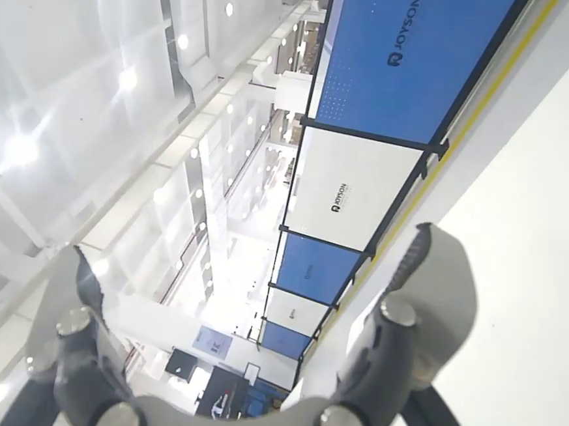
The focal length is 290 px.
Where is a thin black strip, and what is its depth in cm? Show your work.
Pixel: (337, 129)
Endpoints: (301, 120), (438, 150)
Span in the image = sqrt((438 - 301)^2 + (150 - 120)^2) = 140 px
Actual span ≈ 111.4 cm
Depth = focal length * actual span / span in the image = 290 * 111.4 / 140 = 230.8 cm
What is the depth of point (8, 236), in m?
3.28
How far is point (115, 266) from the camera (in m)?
4.21
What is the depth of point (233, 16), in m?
4.96
